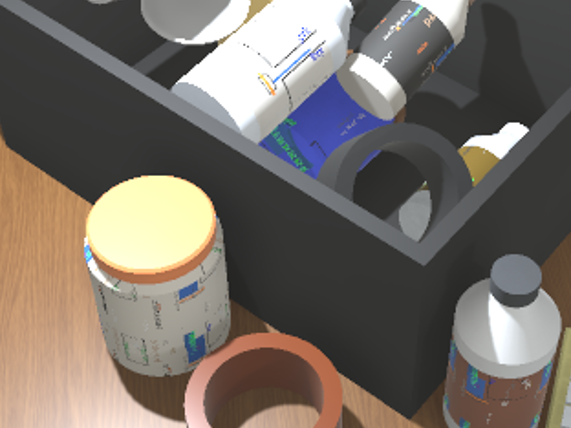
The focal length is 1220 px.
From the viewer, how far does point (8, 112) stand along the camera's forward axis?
3.129 feet

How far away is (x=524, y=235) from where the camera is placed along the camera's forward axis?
0.83 m

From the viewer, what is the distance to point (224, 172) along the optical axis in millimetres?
785

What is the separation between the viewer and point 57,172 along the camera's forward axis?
3.157 ft

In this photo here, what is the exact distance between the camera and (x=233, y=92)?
800 millimetres

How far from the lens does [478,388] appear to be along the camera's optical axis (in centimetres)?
75.7

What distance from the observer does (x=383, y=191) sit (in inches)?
37.52

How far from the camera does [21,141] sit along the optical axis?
3.190 feet

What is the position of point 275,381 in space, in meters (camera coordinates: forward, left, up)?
(0.840, 0.006, -0.113)

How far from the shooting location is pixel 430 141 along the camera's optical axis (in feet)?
2.67
